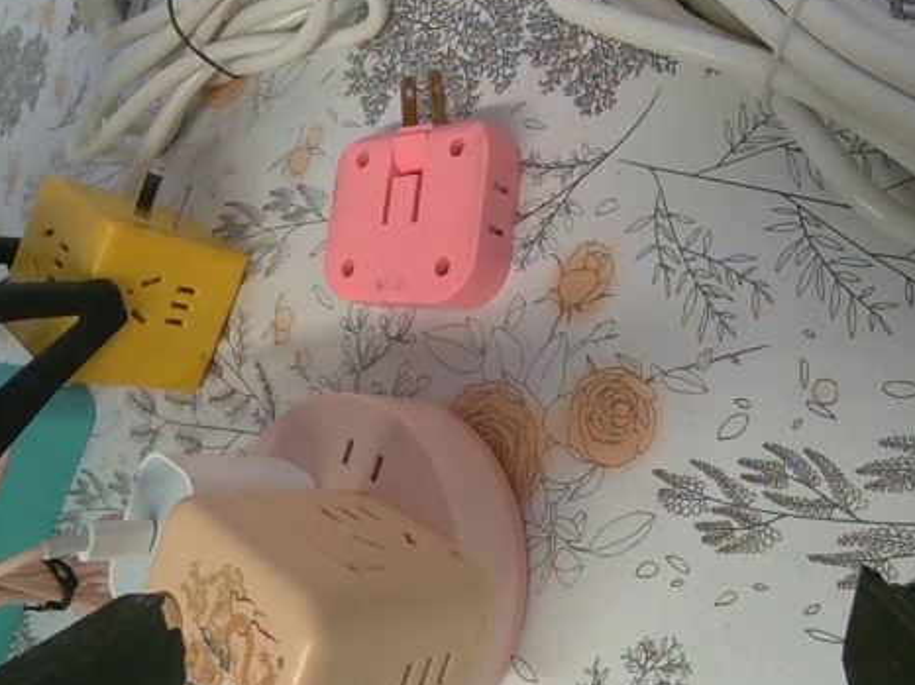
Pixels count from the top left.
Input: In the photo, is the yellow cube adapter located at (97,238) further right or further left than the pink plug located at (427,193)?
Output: left
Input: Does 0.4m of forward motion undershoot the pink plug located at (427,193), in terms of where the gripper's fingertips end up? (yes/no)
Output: no
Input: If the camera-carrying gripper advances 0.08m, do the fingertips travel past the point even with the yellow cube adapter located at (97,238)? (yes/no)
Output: no
